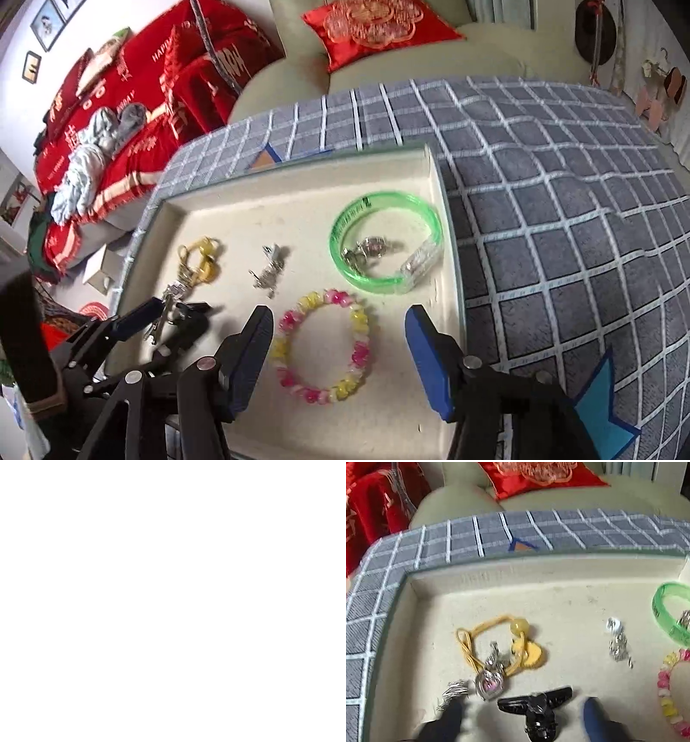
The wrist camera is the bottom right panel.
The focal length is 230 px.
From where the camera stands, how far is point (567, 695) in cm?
12.3

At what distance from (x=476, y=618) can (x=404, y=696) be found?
82 mm

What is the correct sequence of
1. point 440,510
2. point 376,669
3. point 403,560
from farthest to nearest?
1. point 440,510
2. point 403,560
3. point 376,669

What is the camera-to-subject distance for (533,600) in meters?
0.19

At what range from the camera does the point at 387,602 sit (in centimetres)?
21.0

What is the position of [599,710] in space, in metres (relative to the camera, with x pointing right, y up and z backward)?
(0.038, -0.049, -0.094)

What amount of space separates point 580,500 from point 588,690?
0.62 m

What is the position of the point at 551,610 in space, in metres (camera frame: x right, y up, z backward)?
(0.028, -0.006, -0.186)

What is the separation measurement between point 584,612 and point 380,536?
2.280 feet

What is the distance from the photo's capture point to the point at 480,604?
0.638ft

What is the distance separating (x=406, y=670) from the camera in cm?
14.6

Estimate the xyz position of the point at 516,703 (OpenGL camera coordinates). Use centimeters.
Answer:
(-0.1, -5.6, -11.8)

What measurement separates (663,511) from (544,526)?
0.57 m

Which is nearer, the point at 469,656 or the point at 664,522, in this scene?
the point at 469,656

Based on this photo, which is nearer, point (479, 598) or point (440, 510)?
point (479, 598)

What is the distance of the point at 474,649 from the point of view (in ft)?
0.53

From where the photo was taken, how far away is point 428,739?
0.235 ft

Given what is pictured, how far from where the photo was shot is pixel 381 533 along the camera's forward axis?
0.62 m

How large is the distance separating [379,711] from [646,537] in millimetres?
361

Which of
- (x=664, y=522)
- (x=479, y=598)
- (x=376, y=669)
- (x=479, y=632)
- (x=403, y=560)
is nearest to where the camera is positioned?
(x=376, y=669)

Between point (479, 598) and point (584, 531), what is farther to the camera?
point (584, 531)

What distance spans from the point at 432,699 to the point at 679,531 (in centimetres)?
42.6

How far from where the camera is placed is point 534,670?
0.15 metres
